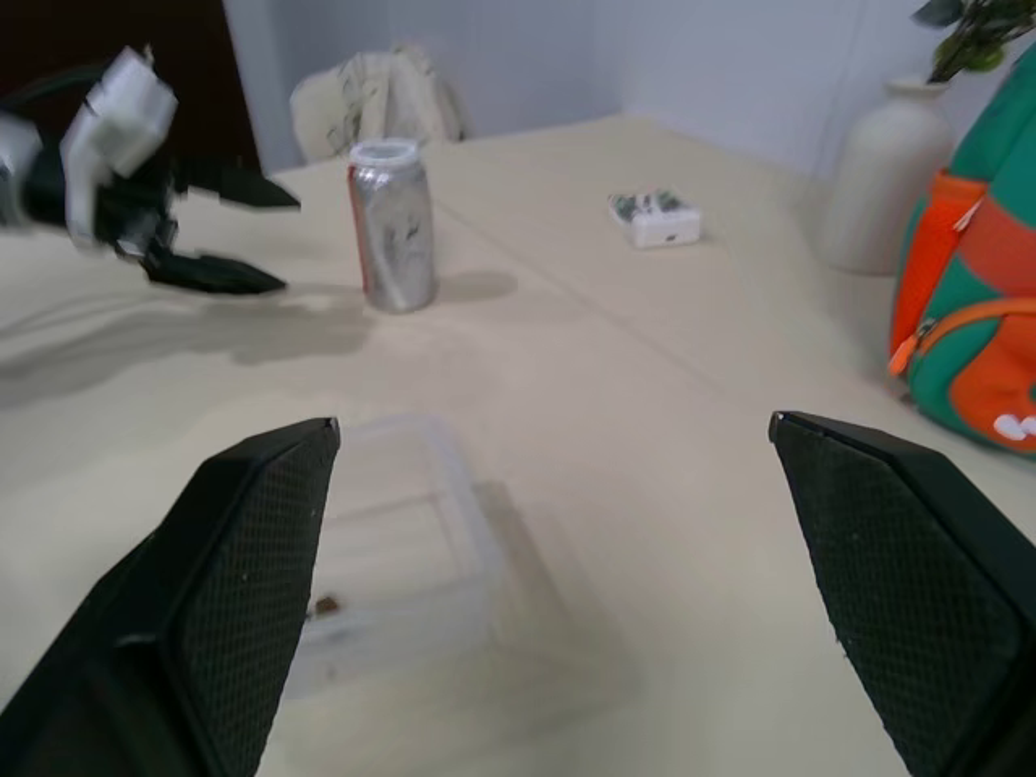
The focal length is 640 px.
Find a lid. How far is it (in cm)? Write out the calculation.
Position in the image: (394, 152)
Edge pixels: (350, 154), (418, 154)
Size in pixels = 418 - 350 = 68 px
True size ≈ 4.4 cm
Depth = focal length * true size / size in pixels = 640 * 4.4 / 68 = 41.4 cm
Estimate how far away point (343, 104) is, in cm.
134.0
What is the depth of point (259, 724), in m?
0.071
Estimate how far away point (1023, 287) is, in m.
0.317
